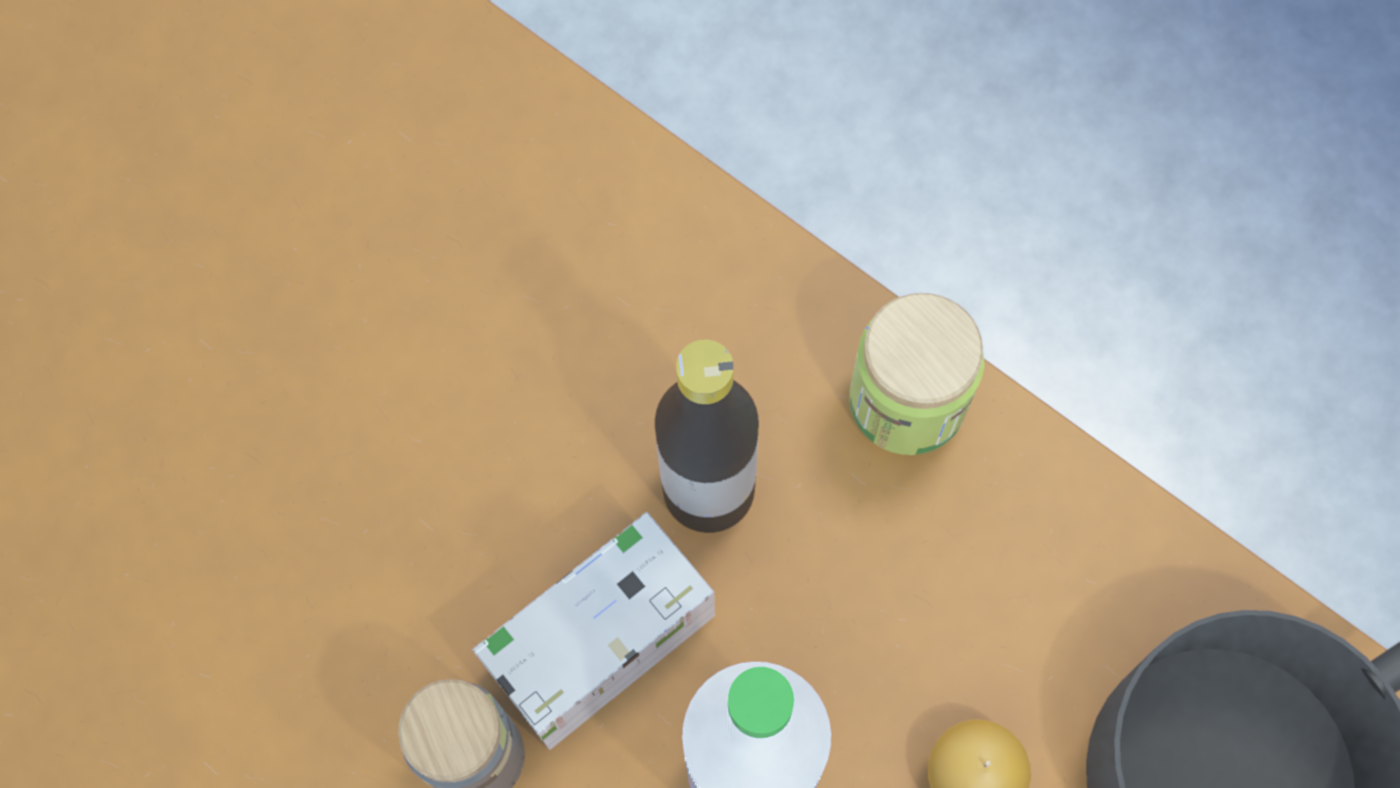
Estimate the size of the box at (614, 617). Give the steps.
Real span: about 13.2 cm
Edge pixels: (511, 699), (687, 560)
Apparent span = sqrt((687 - 511)^2 + (699 - 560)^2) = 224 px
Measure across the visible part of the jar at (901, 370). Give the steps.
Real span: about 7.4 cm
Edge pixels: (856, 360), (977, 387)
Apparent span = sqrt((977 - 856)^2 + (387 - 360)^2) = 124 px
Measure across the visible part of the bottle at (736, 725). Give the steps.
Real span: about 7.4 cm
Edge pixels: (683, 725), (829, 725)
Apparent span = 829 - 683 = 146 px
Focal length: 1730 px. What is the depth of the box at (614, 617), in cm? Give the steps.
Distance = focal length * real span / apparent span = 1730 * 13.2 / 224 = 101.9 cm
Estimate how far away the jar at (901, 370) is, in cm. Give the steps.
Distance = focal length * real span / apparent span = 1730 * 7.4 / 124 = 103.2 cm
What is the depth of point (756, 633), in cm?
109.3
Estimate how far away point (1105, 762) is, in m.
1.00
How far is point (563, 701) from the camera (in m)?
1.01
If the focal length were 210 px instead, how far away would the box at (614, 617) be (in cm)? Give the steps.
Distance = focal length * real span / apparent span = 210 * 13.2 / 224 = 12.4 cm
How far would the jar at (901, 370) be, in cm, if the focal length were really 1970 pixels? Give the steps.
Distance = focal length * real span / apparent span = 1970 * 7.4 / 124 = 117.6 cm
